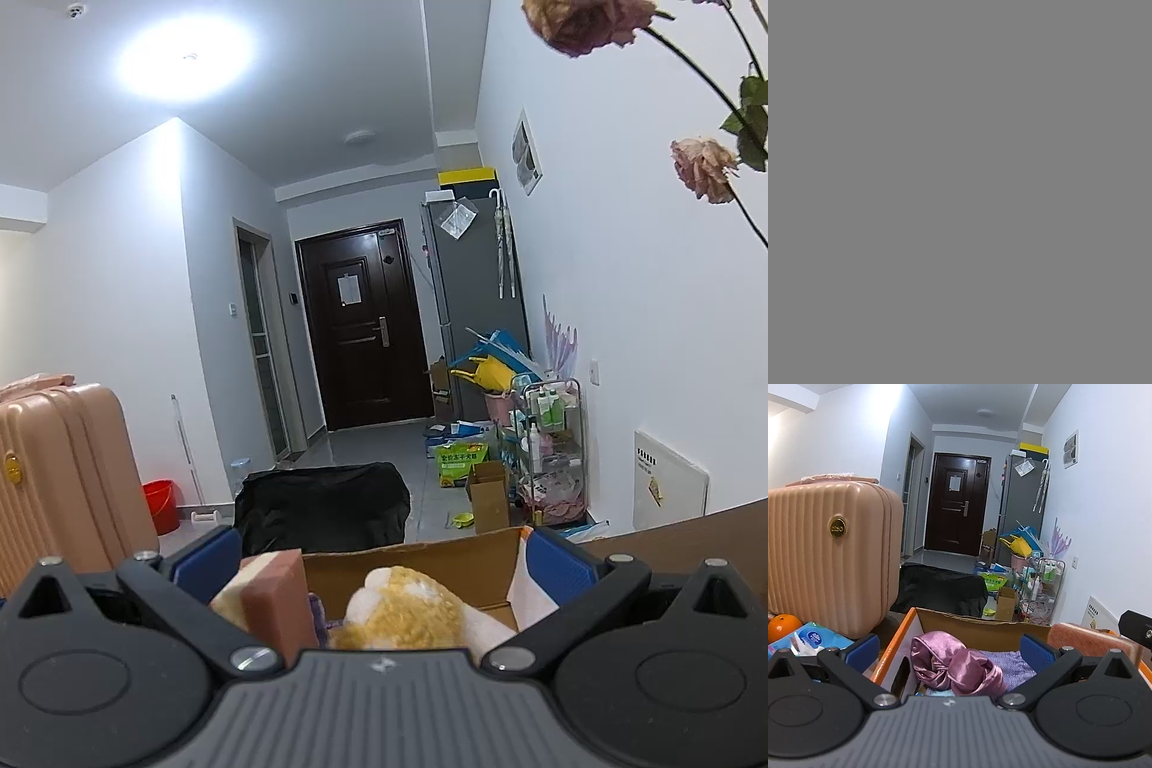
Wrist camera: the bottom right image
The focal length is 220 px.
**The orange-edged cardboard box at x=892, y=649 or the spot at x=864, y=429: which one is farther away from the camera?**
spot at x=864, y=429

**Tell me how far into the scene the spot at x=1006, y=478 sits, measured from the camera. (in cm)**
258.6

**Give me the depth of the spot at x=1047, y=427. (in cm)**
249.6

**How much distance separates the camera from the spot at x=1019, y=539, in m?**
2.409

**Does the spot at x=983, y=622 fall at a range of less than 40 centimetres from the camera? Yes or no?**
yes

